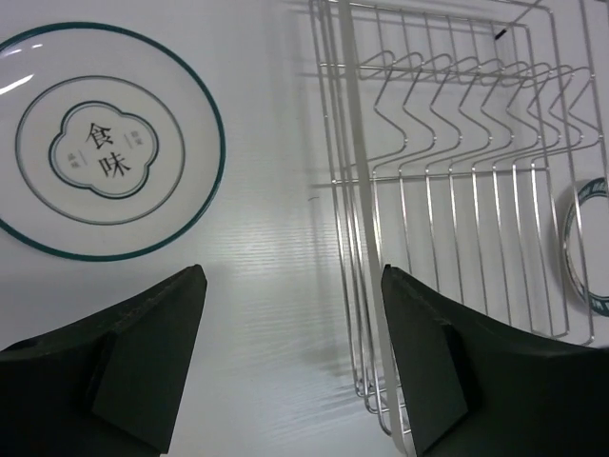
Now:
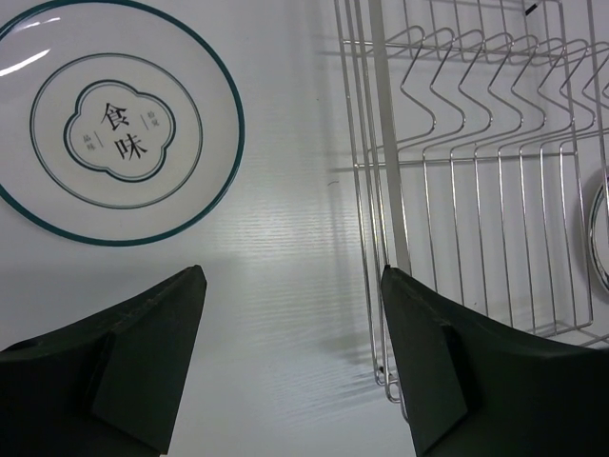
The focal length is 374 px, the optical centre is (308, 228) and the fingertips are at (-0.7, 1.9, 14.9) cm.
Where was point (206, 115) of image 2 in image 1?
[188, 134]
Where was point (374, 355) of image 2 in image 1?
[354, 367]
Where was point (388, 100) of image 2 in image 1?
[359, 120]
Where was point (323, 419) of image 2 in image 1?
[304, 432]
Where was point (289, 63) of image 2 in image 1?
[269, 84]
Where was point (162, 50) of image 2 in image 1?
[145, 73]
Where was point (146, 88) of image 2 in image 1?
[130, 108]
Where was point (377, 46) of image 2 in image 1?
[348, 68]
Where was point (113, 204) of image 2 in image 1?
[97, 220]
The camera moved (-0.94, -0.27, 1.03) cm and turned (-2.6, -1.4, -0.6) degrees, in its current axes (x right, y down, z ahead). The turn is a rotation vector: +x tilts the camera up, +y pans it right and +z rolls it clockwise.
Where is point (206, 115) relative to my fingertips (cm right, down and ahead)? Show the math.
Same point in image 1: (188, 134)
Lens distortion: small
With the camera's turn undone = (188, 134) rotated by (2.6, 1.4, 0.6) degrees = (198, 115)
Parallax in x = 198 - 206 = -8 px, too small to triangulate
Estimated depth ≈ 30.1 cm
Right of the camera = (x - centre x) × depth / focal length = (206 - 308) × 30.1 / 374 = -8.2 cm
Down from the camera = (y - centre y) × depth / focal length = (115 - 228) × 30.1 / 374 = -9.1 cm
From the fingertips = (right, down, depth) - fingertips = (-8.2, -9.1, 30.1) - (-0.7, 1.9, 14.9) = (-7.5, -11.0, 15.2) cm
Between the fingers? no
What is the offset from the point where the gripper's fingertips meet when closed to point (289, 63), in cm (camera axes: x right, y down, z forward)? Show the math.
Same point in image 1: (269, 84)
Lens distortion: small
With the camera's turn undone = (269, 84) rotated by (2.6, 1.4, 0.6) degrees = (279, 64)
Parallax in x = 279 - 289 = -10 px
Pixels from centre = 279 - 308 = -29 px
Depth = (focal length × move right - pixels from centre × move ahead) / parallax = (374 × (-0.94) - (-29) × 1.03) / (-10) = (-351.56 - (-29.87)) / (-10) = -321.69 / (-10) = 32.2 cm
Right of the camera = (x - centre x) × depth / focal length = (289 - 308) × 32.2 / 374 = -1.6 cm
Down from the camera = (y - centre y) × depth / focal length = (63 - 228) × 32.2 / 374 = -14.2 cm
From the fingertips = (right, down, depth) - fingertips = (-1.6, -14.2, 32.2) - (-0.7, 1.9, 14.9) = (-0.9, -16.1, 17.3) cm
Between the fingers? no
